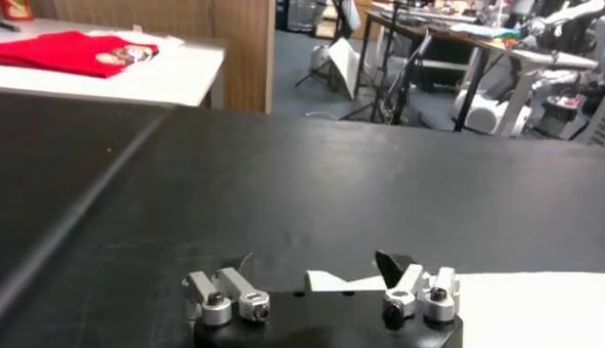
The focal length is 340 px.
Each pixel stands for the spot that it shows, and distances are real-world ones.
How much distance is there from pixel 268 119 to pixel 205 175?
0.185 meters

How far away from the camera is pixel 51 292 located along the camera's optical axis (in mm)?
233

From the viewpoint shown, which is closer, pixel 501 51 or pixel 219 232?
pixel 219 232

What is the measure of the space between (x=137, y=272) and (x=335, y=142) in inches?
12.46

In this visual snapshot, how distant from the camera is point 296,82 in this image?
3476mm

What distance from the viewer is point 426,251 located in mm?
317

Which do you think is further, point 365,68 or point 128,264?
point 365,68

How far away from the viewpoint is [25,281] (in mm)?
238

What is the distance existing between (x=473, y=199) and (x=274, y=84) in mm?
3105

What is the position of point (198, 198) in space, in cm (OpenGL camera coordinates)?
(-10.8, -2.5, -34.7)

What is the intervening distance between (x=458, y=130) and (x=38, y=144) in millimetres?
2526

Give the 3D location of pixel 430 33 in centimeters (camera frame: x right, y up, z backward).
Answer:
(76.6, 84.1, -201.3)

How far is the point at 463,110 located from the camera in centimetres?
238.7

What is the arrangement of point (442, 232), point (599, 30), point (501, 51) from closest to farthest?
1. point (442, 232)
2. point (501, 51)
3. point (599, 30)

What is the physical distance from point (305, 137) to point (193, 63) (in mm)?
442

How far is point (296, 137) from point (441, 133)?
0.258m

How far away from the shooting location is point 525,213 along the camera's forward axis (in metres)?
0.391

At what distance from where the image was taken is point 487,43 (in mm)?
1615

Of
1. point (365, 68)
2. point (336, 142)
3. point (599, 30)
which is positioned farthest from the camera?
point (365, 68)

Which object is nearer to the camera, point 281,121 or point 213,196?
point 213,196

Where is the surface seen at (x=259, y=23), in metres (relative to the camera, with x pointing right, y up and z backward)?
(-0.115, 0.404, -0.906)

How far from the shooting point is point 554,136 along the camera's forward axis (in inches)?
114.68

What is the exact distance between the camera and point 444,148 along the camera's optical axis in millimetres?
517
